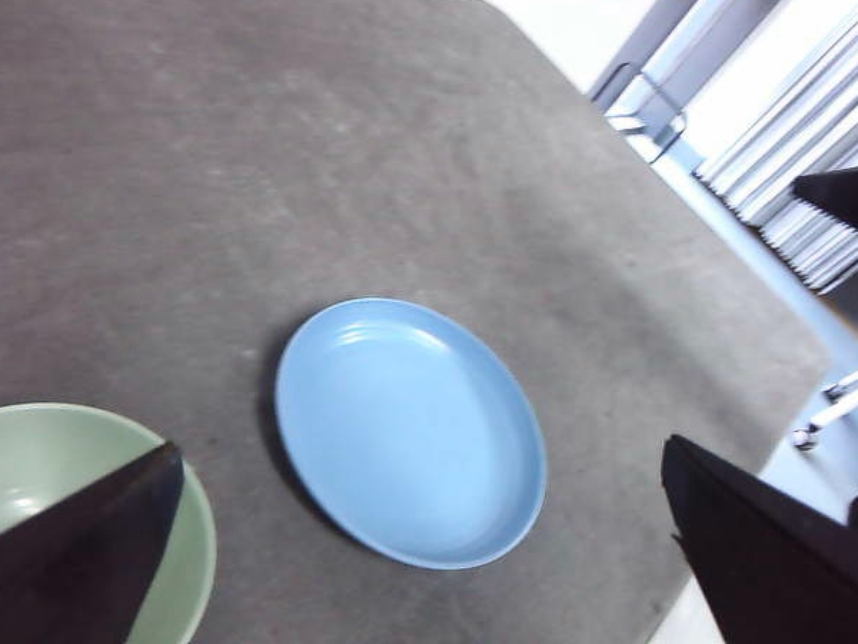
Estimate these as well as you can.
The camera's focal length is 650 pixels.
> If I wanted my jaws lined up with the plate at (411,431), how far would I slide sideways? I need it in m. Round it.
left: 0.01
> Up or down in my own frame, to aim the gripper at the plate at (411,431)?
down
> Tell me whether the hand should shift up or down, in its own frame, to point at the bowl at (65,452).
down
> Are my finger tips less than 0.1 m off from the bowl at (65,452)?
No.
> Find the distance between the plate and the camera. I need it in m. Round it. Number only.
0.45
